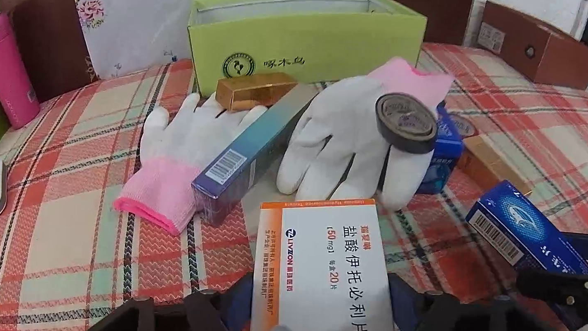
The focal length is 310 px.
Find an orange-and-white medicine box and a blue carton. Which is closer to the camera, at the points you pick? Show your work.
Orange-and-white medicine box: at (321, 307), depth ≈ 12.9 cm
Blue carton: at (450, 147), depth ≈ 20.7 cm
Comparison: 12.9 < 20.7
Answer: orange-and-white medicine box
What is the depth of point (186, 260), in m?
0.193
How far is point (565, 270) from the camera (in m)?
0.143
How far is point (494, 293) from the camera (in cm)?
18.8
